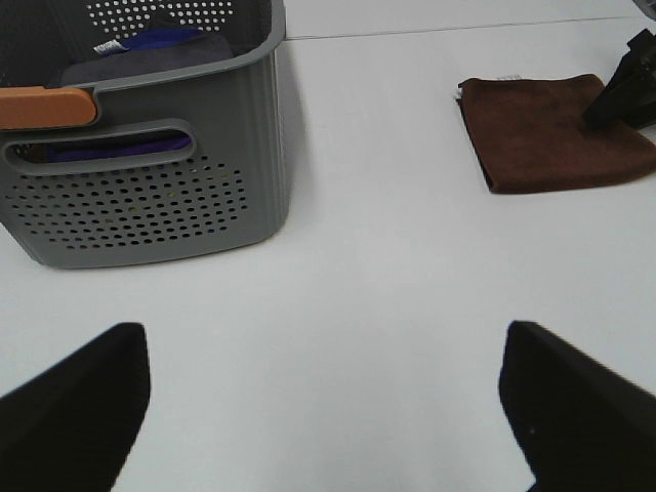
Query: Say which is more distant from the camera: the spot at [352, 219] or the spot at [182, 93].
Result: spot at [352, 219]
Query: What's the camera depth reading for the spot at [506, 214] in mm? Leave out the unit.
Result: 461
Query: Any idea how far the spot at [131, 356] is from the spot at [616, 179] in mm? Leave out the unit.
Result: 490
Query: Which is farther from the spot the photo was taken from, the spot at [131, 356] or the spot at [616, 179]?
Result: spot at [616, 179]
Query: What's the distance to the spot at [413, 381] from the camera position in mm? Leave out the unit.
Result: 364
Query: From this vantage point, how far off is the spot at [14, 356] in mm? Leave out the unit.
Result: 385
